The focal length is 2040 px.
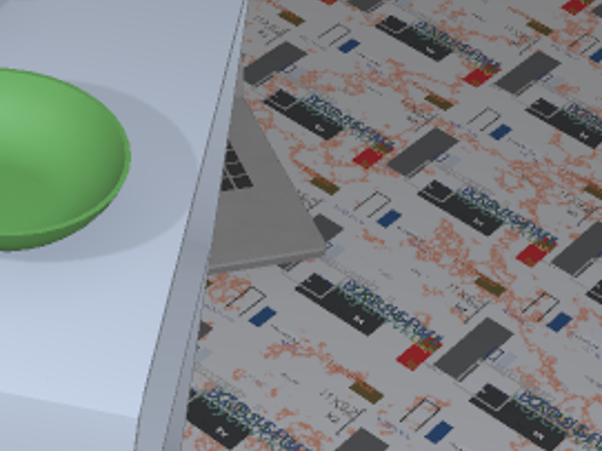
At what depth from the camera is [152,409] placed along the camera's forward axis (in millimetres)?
1324

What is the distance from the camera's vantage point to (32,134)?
3.646ft

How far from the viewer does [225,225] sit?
1.849 meters

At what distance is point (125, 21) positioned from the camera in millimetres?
1224

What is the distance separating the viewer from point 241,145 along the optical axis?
1.939 m
